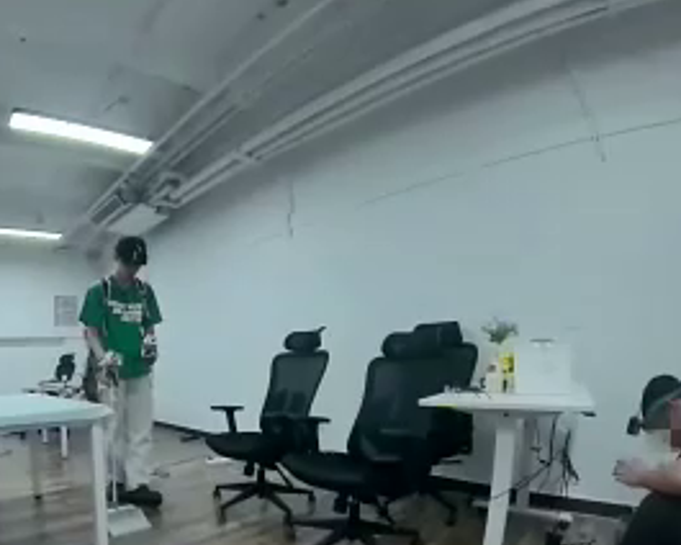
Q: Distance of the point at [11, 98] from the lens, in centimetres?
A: approximately 275.0 cm
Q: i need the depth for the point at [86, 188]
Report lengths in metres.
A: approximately 4.438 m
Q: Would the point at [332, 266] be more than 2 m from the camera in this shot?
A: yep
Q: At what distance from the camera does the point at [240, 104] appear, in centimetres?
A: approximately 361.6 cm
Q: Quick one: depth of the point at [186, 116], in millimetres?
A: approximately 3093 mm
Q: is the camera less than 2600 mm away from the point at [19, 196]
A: nope
